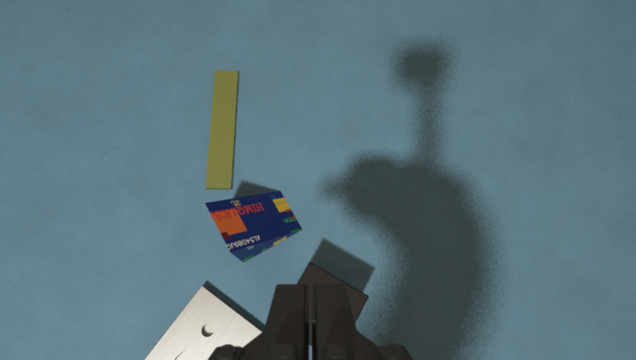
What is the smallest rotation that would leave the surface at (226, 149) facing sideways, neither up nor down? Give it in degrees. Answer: 90 deg
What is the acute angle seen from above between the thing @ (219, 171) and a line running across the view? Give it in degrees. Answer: 90 deg
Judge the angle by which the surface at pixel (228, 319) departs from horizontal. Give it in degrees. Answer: 0 deg
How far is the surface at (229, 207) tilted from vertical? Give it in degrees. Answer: 40 deg
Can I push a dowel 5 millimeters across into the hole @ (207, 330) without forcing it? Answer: Yes
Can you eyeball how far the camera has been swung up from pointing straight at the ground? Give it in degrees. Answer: 17 deg
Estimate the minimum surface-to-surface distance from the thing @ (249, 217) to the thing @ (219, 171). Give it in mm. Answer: 24 millimeters
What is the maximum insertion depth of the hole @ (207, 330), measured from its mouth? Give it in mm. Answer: 6 millimeters
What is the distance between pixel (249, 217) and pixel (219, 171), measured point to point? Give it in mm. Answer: 75 millimeters
